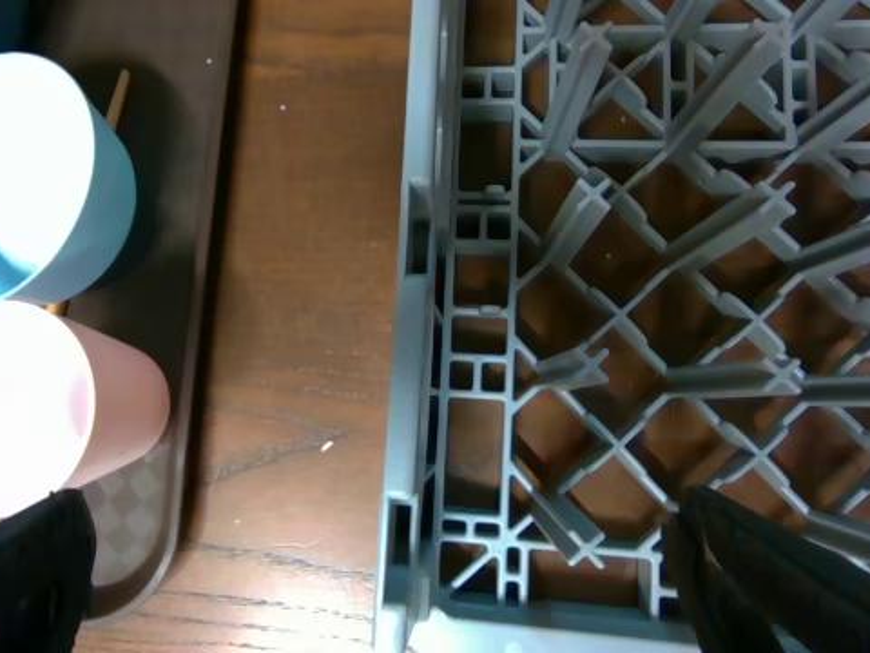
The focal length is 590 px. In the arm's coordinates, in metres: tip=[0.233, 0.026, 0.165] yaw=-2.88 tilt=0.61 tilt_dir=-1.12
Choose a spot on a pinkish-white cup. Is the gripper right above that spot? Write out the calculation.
Pinkish-white cup: pixel (33, 399)
Where the gripper would land: (407, 489)
Error right in the image ~ -0.170 m
Error up in the image ~ 0.028 m
Image right, in the arm's axes = (cos(yaw), sin(yaw)) = (cos(-2.88), sin(-2.88)) = (-0.966, -0.259)
Image up, in the arm's axes = (-sin(yaw), cos(yaw)) = (0.259, -0.966)
Move = error right * image right + error up * image up = -0.170 * (-0.966, -0.259) + 0.028 * (0.259, -0.966) = (0.171, 0.017) m
New position = tip + move = (0.233, 0.026) + (0.171, 0.017) = (0.404, 0.043) m
Distance to move = sqrt(0.171**2 + 0.017**2) = 0.172 m
Lined up (within 0.02 m)? 0.172 >= 0.02, so no
